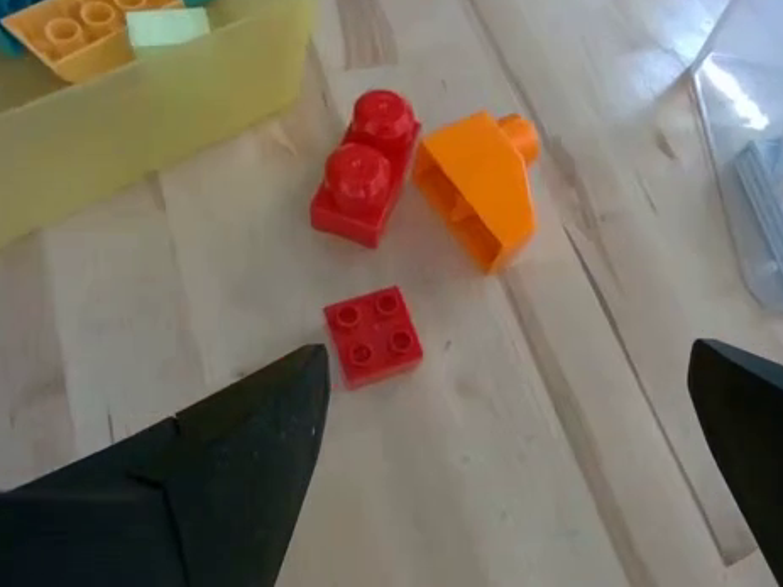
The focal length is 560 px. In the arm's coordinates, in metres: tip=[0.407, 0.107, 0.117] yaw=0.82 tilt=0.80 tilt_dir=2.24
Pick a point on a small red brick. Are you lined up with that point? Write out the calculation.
Small red brick: pixel (374, 335)
Going straight down, the gripper lands at: (450, 455)
Offset right in the image ≈ -0.033 m
Offset up in the image ≈ 0.041 m
Image right, in the arm's axes = (cos(yaw), sin(yaw)) = (cos(0.82), sin(0.82)) = (0.682, 0.731)
Image up, in the arm's axes = (-sin(yaw), cos(yaw)) = (-0.731, 0.682)
Move = offset right × image right + offset up × image up = -0.033 × (0.682, 0.731) + 0.041 × (-0.731, 0.682) = (-0.052, 0.004) m
New position = tip + move = (0.407, 0.107) + (-0.052, 0.004) = (0.355, 0.111) m
Length of the move = √((-0.052)² + 0.004²) = 0.052 m
Lined up (within 0.02 m)? 0.052 ≥ 0.02, so no
